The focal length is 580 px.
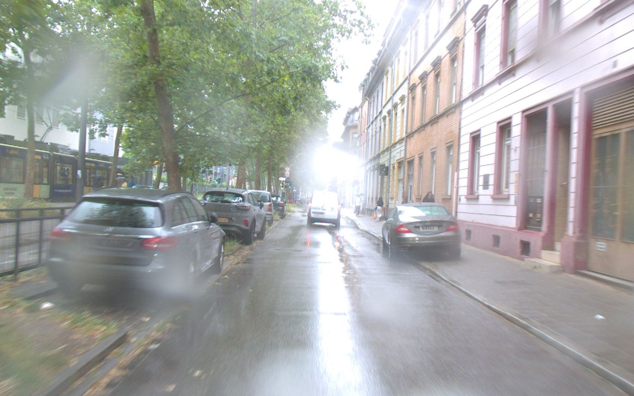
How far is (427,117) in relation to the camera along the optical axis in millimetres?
26922

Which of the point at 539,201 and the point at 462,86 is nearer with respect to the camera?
the point at 539,201

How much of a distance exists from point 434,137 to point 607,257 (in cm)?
1514

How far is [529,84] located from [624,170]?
3.69m

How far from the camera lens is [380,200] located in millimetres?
39238

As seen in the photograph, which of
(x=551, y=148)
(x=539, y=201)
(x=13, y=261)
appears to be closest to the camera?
(x=13, y=261)

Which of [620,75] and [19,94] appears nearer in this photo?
[620,75]

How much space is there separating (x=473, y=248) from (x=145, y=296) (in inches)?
469

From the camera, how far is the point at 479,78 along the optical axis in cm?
1901

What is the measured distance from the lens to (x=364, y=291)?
9652 millimetres

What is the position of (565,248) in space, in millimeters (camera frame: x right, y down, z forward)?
(4933, 948, 11471)

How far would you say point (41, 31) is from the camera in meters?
6.27

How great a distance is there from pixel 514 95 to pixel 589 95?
412 cm

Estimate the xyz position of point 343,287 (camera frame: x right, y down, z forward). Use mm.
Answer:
(450, 1423, 9746)

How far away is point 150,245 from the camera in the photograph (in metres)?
7.29

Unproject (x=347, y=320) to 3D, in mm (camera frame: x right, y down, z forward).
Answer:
(379, 1435, 7161)

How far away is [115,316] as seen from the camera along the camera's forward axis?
7.19 metres

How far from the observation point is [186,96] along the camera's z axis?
45.1ft

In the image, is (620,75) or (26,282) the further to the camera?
(620,75)

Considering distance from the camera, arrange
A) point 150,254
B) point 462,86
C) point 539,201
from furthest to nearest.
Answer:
1. point 462,86
2. point 539,201
3. point 150,254

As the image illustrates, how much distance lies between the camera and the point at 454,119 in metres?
21.6

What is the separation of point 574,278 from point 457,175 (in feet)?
33.4

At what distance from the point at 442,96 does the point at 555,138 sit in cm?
1161
